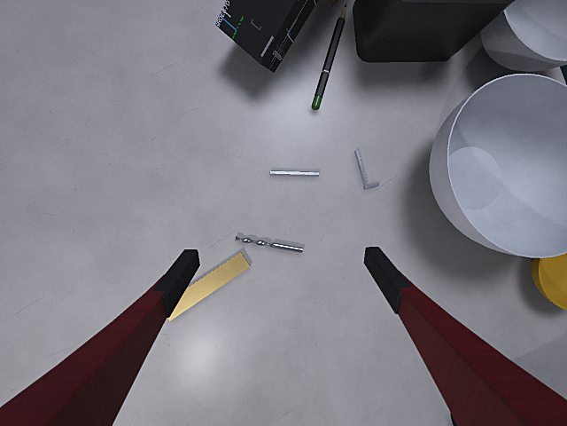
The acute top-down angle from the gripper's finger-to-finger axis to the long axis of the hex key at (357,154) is 76 deg.
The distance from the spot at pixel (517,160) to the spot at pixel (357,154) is 194 mm.
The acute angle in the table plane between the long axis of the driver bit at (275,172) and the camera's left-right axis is 1 deg.
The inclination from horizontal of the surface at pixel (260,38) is 31 deg.
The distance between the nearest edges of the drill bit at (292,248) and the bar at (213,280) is 11 mm.
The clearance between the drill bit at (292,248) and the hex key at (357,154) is 98 mm.
